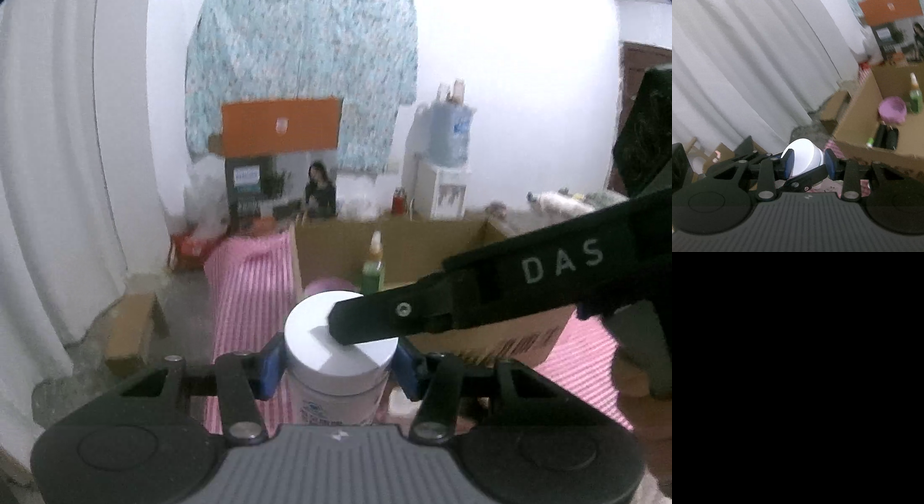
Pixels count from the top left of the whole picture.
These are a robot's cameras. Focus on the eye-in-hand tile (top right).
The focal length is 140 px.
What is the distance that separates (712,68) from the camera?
0.796m

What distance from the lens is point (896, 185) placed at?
2.15 inches

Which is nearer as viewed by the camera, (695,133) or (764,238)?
(764,238)

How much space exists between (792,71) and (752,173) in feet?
3.916

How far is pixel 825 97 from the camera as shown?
4.611 feet

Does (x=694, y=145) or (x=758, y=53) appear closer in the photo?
(x=694, y=145)

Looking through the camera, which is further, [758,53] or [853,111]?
[758,53]

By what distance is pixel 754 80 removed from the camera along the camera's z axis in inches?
40.27

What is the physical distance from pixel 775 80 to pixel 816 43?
620 millimetres

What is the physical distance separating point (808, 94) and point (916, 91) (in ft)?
3.624

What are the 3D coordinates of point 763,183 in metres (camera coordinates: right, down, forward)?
(-0.018, 0.029, 0.068)

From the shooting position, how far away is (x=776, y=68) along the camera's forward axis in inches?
43.05

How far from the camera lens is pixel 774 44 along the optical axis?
1040mm

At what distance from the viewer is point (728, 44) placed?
846 mm

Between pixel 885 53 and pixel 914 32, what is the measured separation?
1.055 ft

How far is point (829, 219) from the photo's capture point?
0.043 m

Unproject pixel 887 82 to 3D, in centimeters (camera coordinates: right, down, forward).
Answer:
(21.9, -10.5, 29.2)
